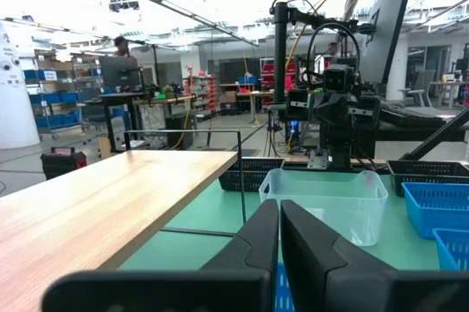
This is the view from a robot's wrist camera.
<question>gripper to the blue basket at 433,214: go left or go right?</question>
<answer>Right</answer>
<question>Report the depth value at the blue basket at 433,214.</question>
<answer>41.5 centimeters</answer>
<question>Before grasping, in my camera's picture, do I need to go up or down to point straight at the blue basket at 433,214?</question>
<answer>Down</answer>
